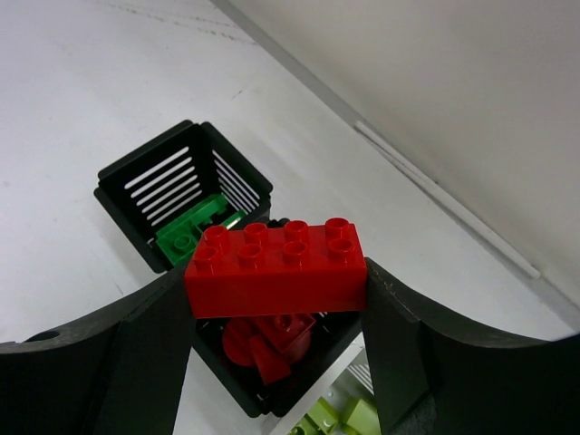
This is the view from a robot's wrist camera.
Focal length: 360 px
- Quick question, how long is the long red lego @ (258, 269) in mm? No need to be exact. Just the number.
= 64
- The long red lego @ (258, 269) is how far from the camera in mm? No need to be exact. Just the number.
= 125
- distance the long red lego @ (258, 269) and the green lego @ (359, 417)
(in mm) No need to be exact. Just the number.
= 179
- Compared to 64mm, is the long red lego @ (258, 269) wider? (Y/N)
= N
